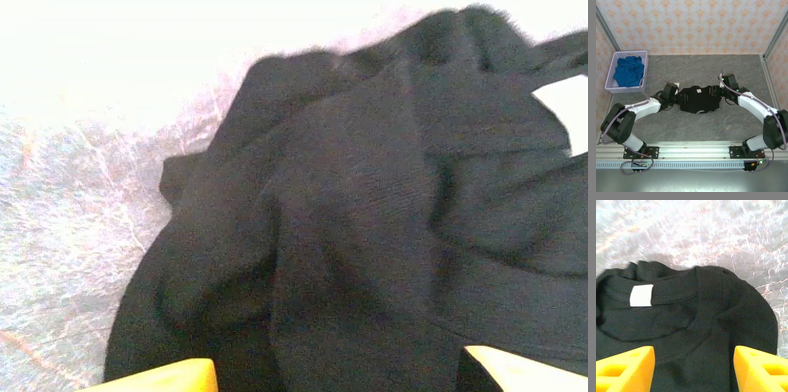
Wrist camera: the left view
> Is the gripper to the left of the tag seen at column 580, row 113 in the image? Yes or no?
Yes
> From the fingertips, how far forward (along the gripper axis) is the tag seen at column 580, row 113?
0.079 meters or so.
